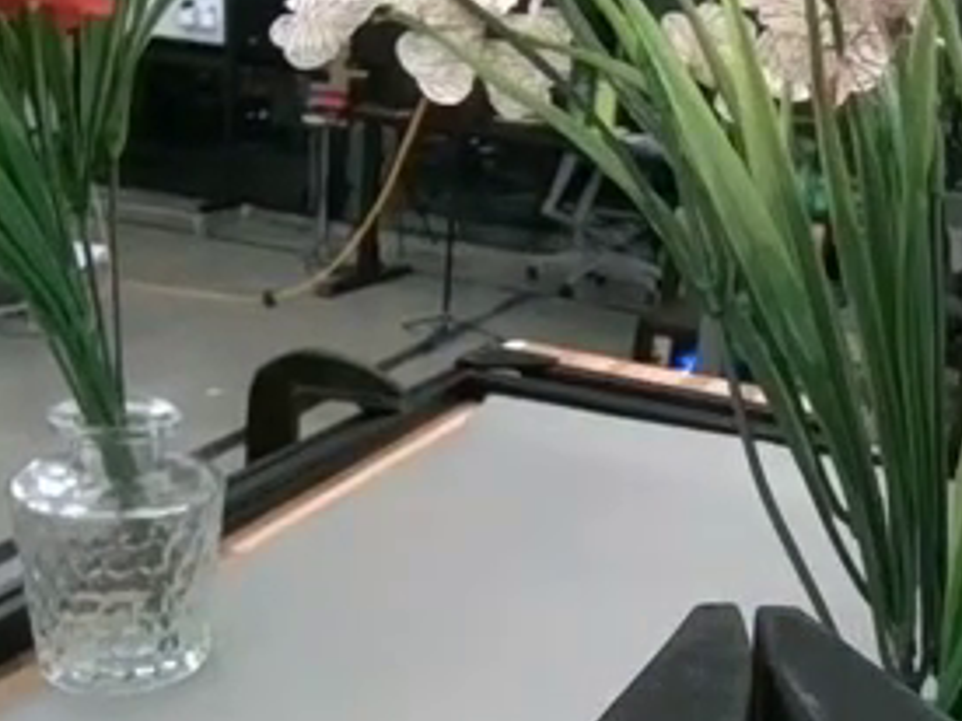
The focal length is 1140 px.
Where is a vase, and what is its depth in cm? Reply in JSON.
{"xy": [117, 502], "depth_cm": 39.5}
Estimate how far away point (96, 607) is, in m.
0.399
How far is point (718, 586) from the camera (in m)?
0.566
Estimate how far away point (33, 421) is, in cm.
301.7
